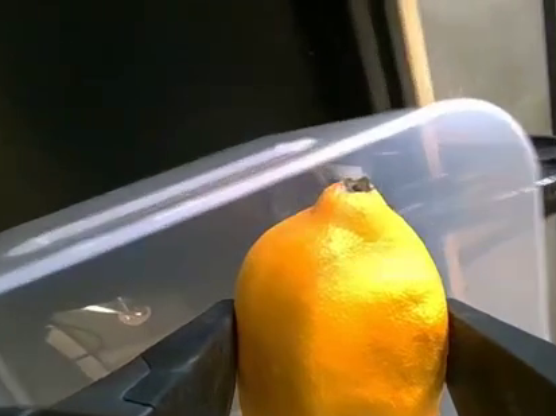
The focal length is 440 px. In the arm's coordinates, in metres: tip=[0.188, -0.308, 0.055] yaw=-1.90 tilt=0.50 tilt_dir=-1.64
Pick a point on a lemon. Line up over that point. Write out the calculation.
Lemon: pixel (342, 335)
Going straight down, the gripper lands at: (346, 317)
Error right in the picture ≈ -0.014 m
Error up in the picture ≈ 0.006 m (as if seen from straight overhead; perspective puts the point's pixel below the landing spot)
Picture right, in the arm's axes = (cos(yaw), sin(yaw)) = (cos(-1.90), sin(-1.90)) = (-0.323, -0.946)
Picture up, in the arm's axes = (-sin(yaw), cos(yaw)) = (0.946, -0.323)
Move = error right * picture right + error up * picture up = -0.014 * (-0.323, -0.946) + 0.006 * (0.946, -0.323) = (0.010, 0.011) m
New position = tip + move = (0.188, -0.308) + (0.010, 0.011) = (0.198, -0.297) m
Distance to move = sqrt(0.010^2 + 0.011^2) = 0.015 m
Already lined up (within 0.02 m)? 0.015 < 0.02, so yes
